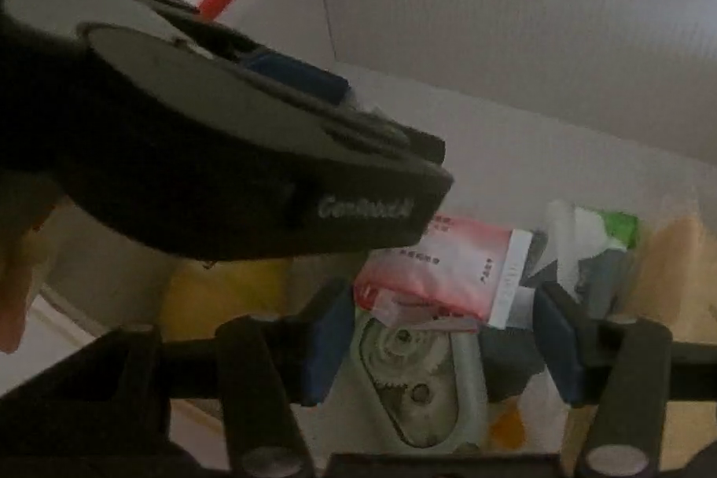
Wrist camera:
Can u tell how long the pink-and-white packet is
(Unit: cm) Approximately 3.8 cm.
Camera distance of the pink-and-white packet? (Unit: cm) It's 13.9 cm away.
